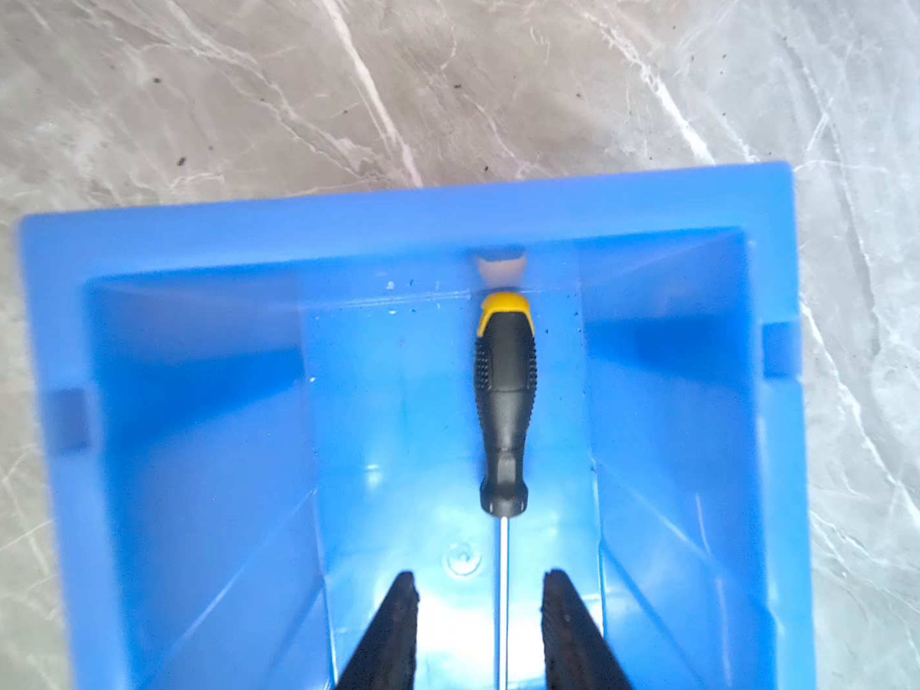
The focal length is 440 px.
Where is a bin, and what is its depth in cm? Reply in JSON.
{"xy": [265, 474], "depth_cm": 15.1}
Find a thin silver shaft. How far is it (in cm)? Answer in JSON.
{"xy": [504, 523], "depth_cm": 19.4}
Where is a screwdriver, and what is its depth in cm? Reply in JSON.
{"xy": [504, 374], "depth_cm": 17.0}
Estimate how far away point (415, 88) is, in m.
0.19
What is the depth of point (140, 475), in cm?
9.4
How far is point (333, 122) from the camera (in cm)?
18.8
